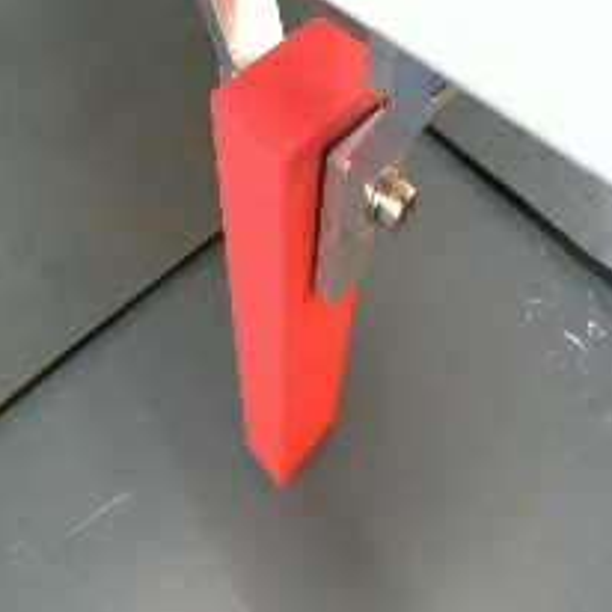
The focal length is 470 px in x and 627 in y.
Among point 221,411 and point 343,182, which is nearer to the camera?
point 343,182

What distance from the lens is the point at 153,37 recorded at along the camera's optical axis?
0.838 ft

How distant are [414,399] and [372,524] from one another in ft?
0.186

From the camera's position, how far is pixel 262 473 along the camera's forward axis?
0.226 m

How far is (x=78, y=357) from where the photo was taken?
0.817ft

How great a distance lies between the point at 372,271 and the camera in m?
0.288

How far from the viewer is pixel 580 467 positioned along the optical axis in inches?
9.34

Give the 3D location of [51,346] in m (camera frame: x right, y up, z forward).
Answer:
(-0.135, -0.016, 0.236)

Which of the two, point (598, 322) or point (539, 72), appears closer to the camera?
point (539, 72)

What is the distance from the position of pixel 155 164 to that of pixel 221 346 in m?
0.086

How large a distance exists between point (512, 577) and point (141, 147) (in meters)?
0.247

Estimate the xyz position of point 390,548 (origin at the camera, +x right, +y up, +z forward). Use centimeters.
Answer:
(3.9, -8.4, 21.4)

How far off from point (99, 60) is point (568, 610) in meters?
0.300

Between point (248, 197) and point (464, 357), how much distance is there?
0.176 m

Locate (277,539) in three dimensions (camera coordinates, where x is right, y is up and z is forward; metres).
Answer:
(-0.013, -0.081, 0.212)

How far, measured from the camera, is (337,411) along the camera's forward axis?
244mm

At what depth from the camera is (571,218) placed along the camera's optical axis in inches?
11.63

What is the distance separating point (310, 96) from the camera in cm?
11.9

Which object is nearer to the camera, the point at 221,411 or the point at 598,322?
the point at 221,411

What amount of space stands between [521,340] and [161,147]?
21.9 cm

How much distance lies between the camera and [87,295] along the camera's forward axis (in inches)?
9.64

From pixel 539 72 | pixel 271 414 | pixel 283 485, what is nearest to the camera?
pixel 539 72

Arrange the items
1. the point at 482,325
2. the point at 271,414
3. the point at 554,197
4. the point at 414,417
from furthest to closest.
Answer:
the point at 554,197, the point at 482,325, the point at 414,417, the point at 271,414
